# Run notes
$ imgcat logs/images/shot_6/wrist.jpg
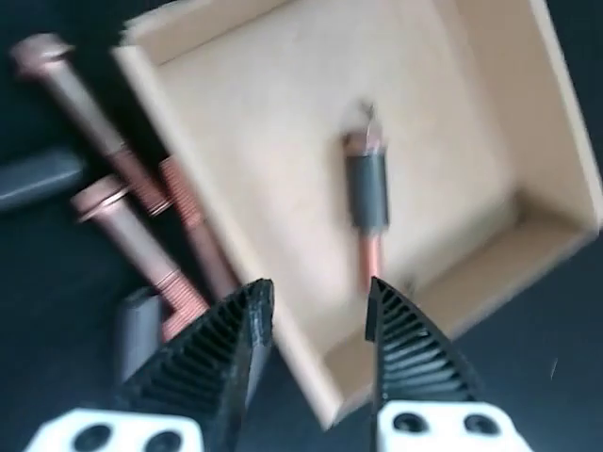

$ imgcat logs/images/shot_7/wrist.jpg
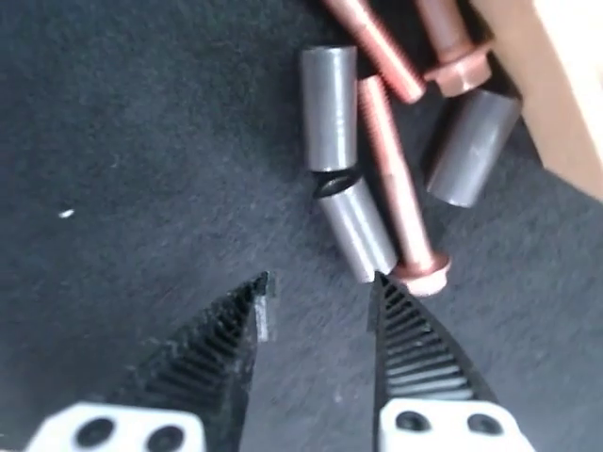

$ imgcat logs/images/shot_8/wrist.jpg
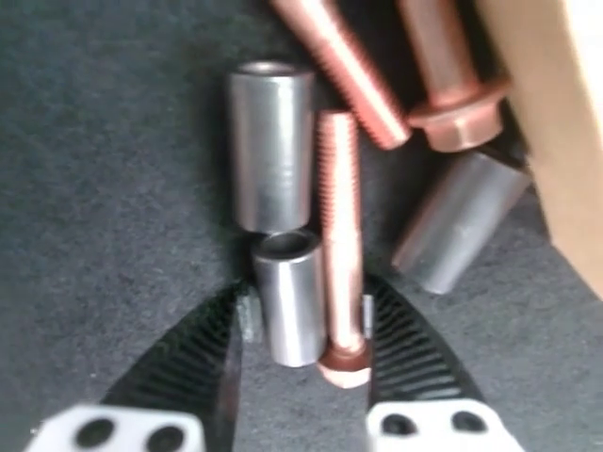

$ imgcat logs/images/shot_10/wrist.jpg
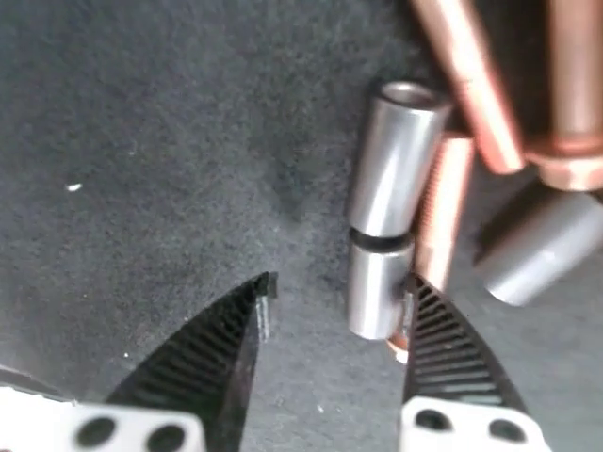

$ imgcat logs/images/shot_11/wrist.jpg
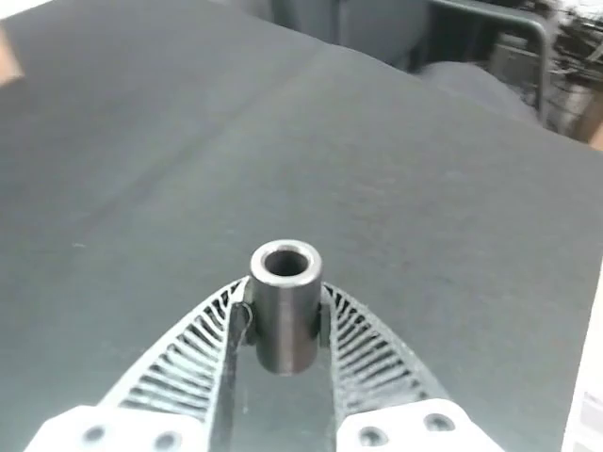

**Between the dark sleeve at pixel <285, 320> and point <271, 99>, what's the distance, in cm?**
31.4 centimeters

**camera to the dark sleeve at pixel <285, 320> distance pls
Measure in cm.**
11.7 centimeters

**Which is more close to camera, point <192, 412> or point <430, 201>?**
point <192, 412>

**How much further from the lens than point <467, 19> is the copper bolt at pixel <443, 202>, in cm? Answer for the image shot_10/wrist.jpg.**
2.7 centimeters

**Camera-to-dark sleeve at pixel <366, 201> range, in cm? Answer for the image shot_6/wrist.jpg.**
20.0 centimeters

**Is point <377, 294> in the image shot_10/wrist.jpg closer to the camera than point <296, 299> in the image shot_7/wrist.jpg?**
yes

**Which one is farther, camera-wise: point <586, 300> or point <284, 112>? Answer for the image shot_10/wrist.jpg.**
point <586, 300>

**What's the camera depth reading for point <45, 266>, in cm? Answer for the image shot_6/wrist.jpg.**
17.2 centimeters

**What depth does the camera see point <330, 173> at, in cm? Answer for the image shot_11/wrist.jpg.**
33.3 centimeters

